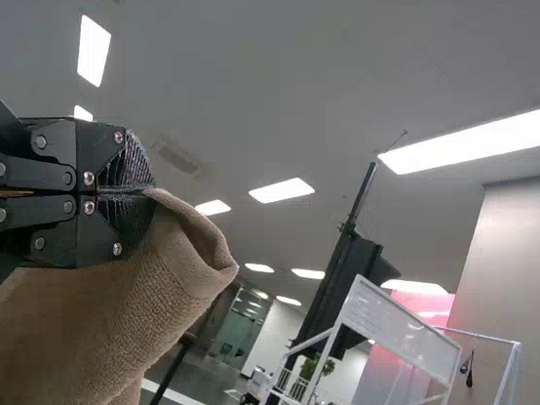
[INFO] farthest of the point at (x=196, y=148) and the point at (x=265, y=90): The point at (x=196, y=148).
[INFO] distance from camera to the point at (x=469, y=333): 6 feet.
[INFO] the point at (x=121, y=63) depth (from camera): 12 feet.
